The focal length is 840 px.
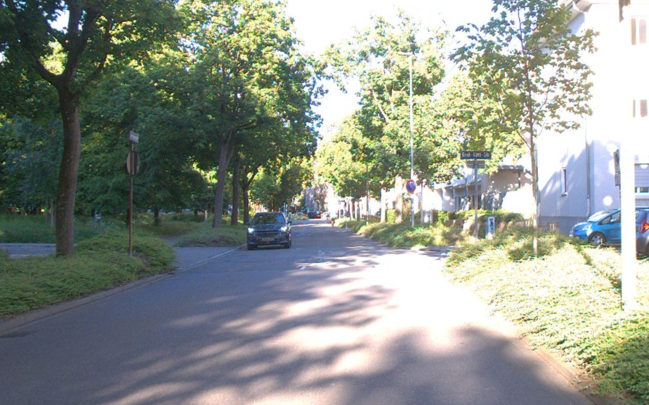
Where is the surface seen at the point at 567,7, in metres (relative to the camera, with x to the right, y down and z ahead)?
(4.76, -3.66, 16.23)

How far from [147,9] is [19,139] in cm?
3492

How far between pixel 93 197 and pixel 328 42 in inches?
648

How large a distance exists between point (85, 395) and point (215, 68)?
37719mm

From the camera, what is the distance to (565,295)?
9.74m

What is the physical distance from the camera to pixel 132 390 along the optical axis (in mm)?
7484

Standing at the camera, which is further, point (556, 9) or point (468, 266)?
point (468, 266)

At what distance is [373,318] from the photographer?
1202 centimetres

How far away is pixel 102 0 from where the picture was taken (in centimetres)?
1733

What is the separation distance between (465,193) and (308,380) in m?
63.0

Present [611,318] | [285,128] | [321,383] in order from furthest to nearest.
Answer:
[285,128] > [321,383] > [611,318]

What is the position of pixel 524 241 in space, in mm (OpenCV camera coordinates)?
(4187, 772, 17371)

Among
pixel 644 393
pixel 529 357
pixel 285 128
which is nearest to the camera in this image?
pixel 644 393

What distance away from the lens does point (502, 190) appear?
2459 inches

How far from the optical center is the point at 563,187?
4155 centimetres

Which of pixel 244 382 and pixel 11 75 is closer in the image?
pixel 244 382

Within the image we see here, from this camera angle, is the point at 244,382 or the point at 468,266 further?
the point at 468,266

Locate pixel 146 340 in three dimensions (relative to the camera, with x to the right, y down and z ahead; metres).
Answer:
(-2.16, 1.60, 10.48)

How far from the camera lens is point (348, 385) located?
7421 mm

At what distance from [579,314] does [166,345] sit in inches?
187

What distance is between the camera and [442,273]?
20.1 metres

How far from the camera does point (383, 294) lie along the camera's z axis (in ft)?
51.2

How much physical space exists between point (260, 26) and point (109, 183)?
528 inches
